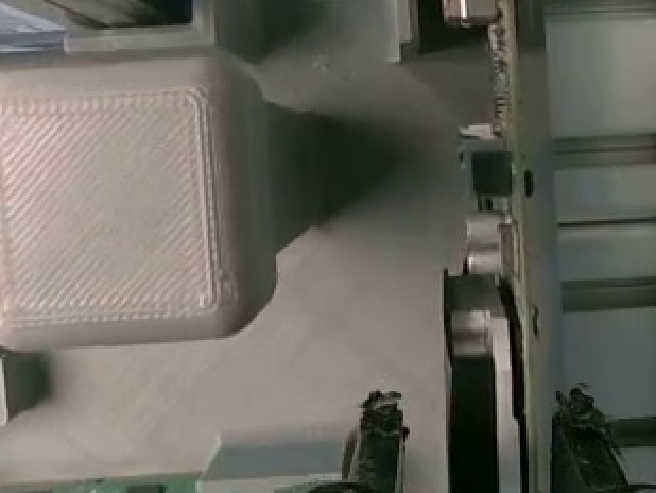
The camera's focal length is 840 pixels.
Give me the depth of the surface at (11, 181). Answer in centimeters. Reply in plain English.
Depth: 8.8 cm.
Give me the depth of the surface at (385, 372). Answer in centimeters. Reply in plain English.
Depth: 23.0 cm.
Give me the depth of the surface at (206, 281). Answer in centimeters. Reply in plain English.
Depth: 8.7 cm.
Give me the depth of the surface at (561, 311). Answer in centimeters. Reply in plain English.
Depth: 22.7 cm.
Give me the depth of the surface at (28, 139). Answer in centimeters. Reply in plain English.
Depth: 8.7 cm.
